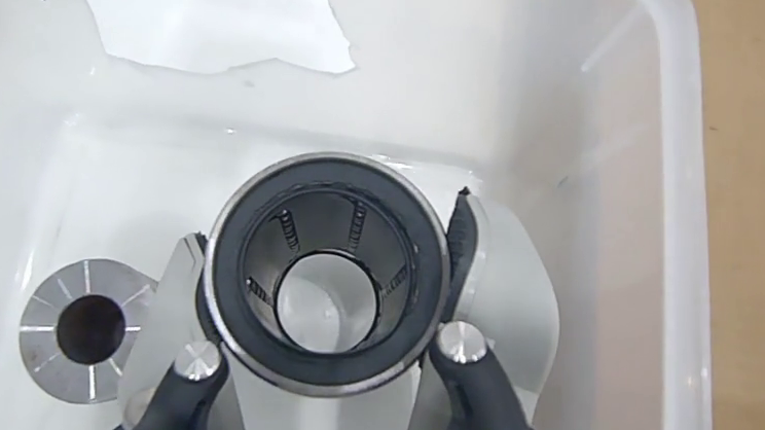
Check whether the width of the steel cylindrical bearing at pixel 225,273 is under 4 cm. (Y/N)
N.

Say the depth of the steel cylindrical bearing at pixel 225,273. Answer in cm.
10 cm.

